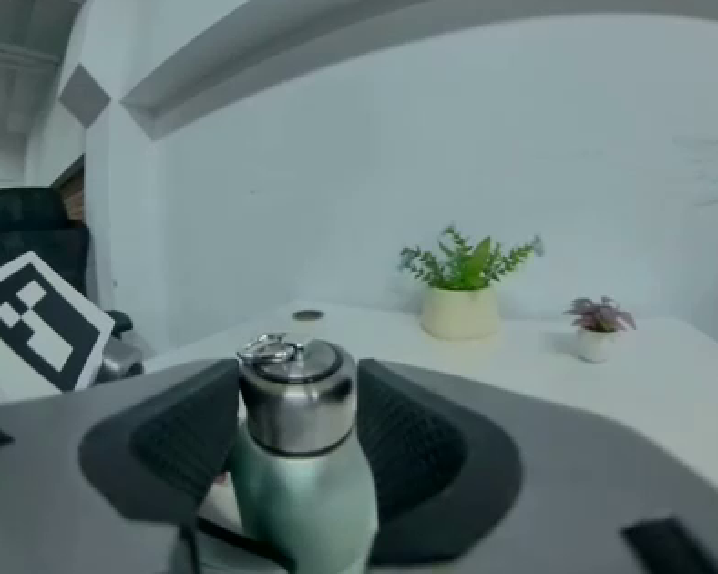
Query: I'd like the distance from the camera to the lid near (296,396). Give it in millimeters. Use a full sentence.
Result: From the lens, the lid near (296,396) is about 111 mm away.
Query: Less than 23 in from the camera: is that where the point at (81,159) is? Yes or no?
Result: No.
